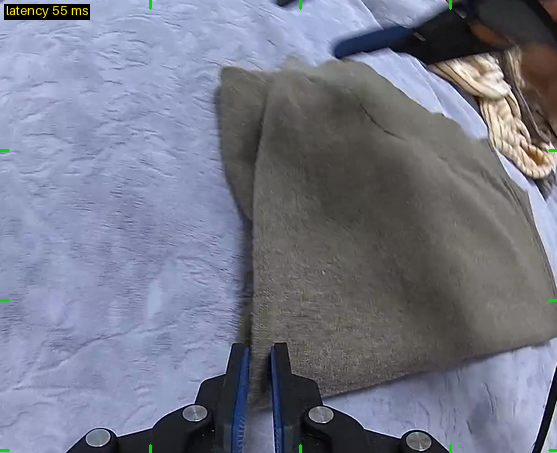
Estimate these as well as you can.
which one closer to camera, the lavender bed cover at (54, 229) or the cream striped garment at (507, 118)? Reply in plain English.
The lavender bed cover sits closer.
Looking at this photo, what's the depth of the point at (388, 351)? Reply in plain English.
I'd say 16.2 centimetres.
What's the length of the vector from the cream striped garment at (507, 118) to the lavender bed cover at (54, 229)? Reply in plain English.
The distance is about 71.1 centimetres.
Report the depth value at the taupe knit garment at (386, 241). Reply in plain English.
Around 19.5 centimetres.
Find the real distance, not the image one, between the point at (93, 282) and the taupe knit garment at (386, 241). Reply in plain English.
Looks like 17.4 centimetres.
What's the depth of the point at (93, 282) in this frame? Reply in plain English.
Maybe 13.5 centimetres.
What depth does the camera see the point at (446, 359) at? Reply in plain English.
The camera is 17.9 centimetres from the point at (446, 359).
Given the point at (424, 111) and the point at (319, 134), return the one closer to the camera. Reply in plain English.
That would be the point at (319, 134).
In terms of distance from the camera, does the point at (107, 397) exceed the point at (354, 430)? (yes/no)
yes
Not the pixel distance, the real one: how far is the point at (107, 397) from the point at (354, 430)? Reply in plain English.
Roughly 11.7 centimetres.
